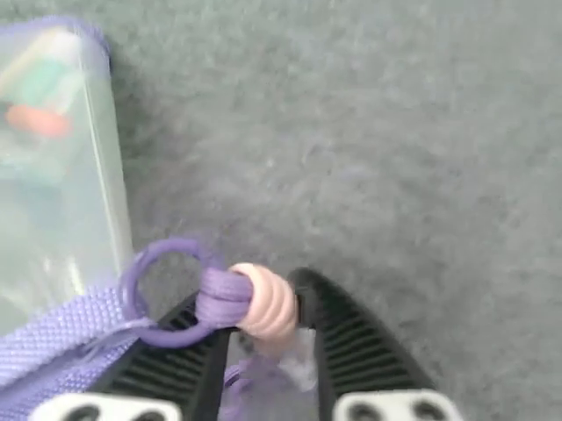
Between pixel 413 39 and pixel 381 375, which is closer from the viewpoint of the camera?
pixel 381 375

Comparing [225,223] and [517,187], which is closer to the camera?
[225,223]

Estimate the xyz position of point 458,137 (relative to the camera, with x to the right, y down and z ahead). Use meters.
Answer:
(0.113, -0.049, 0.266)

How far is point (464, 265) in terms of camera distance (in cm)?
23.1

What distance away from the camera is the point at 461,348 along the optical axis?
0.213 m

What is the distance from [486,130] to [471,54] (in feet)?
0.219

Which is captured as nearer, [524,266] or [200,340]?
[200,340]

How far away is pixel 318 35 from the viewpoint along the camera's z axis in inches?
10.90

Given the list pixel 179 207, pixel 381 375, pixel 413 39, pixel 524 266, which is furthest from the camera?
pixel 413 39

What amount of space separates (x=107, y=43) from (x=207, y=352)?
222 mm

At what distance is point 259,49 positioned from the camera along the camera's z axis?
262mm

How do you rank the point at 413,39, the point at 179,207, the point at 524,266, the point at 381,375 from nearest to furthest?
the point at 381,375, the point at 179,207, the point at 524,266, the point at 413,39

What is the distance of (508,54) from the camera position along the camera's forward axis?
12.01 inches

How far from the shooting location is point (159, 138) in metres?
0.225

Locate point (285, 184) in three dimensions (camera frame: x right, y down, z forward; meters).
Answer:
(-0.002, -0.015, 0.229)

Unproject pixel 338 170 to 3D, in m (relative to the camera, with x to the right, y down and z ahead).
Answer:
(0.030, -0.025, 0.239)

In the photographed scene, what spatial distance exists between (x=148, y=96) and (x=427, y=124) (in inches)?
6.99

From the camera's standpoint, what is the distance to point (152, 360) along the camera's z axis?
0.283 feet

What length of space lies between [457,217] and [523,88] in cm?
13.0

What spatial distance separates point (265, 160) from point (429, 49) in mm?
158

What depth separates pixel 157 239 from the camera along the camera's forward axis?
205 mm

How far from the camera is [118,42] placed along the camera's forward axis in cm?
24.5

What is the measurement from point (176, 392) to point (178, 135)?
0.573ft
